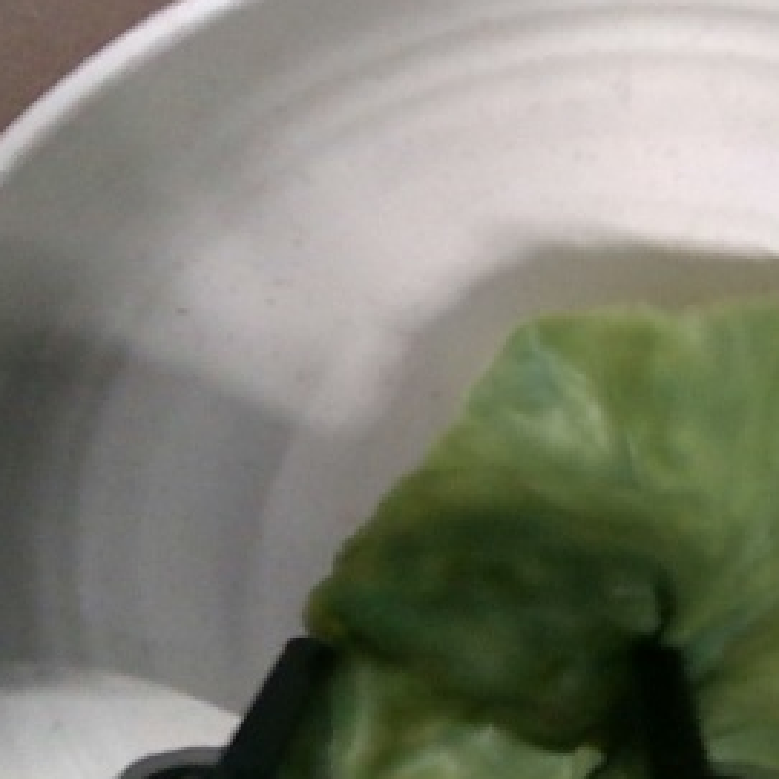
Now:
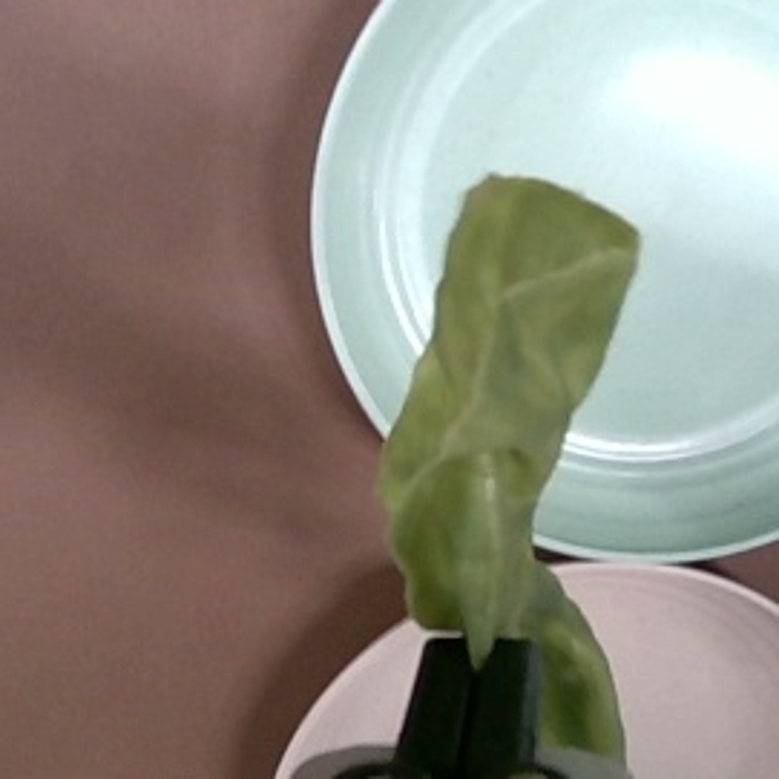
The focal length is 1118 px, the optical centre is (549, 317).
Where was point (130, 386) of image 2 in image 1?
out of view
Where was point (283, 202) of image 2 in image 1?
out of view
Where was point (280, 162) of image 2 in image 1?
out of view
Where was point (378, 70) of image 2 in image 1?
out of view
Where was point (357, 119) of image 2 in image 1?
out of view
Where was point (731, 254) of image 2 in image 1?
out of view
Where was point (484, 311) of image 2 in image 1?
moved
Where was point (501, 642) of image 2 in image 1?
on the gripper
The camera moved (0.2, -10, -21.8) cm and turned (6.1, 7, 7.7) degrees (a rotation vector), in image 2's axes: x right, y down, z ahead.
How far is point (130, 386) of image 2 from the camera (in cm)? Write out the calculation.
Same point in image 1: out of view, so can't triangulate
Depth by eye ≈ 31.0 cm
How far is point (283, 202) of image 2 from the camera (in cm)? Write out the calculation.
Same point in image 1: out of view, so can't triangulate
Depth by eye ≈ 30.3 cm
